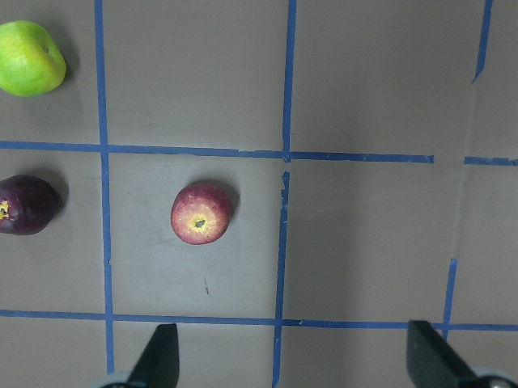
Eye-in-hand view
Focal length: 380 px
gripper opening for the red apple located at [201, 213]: 70 millimeters
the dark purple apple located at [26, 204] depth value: 440 millimeters
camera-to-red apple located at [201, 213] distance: 445 millimeters
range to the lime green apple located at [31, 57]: 409 millimeters
